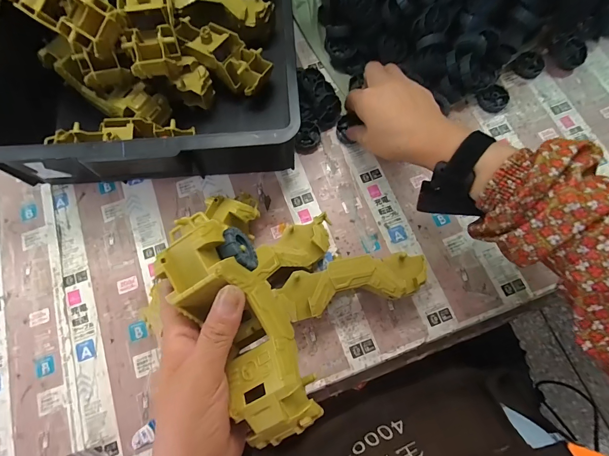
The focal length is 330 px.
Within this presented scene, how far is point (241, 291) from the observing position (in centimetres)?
23.1

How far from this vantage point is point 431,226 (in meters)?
0.403

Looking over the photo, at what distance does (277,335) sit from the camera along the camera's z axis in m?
0.236

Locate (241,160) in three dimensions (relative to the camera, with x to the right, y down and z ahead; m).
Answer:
(-0.080, -0.086, 0.421)

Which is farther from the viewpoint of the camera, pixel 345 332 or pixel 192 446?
pixel 345 332

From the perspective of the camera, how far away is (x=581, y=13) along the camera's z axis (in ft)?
1.470

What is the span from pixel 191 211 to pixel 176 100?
0.501 ft

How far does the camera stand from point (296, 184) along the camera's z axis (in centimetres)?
42.5

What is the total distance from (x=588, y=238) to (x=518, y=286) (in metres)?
0.152

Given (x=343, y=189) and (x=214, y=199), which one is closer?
(x=214, y=199)

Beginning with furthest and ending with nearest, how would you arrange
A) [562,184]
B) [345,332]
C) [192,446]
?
1. [345,332]
2. [562,184]
3. [192,446]

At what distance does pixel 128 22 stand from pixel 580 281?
20.49 inches

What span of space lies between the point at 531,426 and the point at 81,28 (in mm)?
636

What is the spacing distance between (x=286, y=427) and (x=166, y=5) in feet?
1.468

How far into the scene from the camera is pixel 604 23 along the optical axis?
0.452m

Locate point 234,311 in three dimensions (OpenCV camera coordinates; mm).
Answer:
(-48, 57, 224)

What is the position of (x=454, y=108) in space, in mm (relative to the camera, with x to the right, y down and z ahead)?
(207, -166, 454)

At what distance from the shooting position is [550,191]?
10.17 inches

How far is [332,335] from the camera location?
1.205 feet

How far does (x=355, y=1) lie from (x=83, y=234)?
1.478ft

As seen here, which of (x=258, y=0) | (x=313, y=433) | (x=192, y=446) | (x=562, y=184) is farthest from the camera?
(x=258, y=0)

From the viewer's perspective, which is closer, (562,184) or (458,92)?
(562,184)

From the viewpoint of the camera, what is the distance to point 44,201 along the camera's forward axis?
41.6 cm
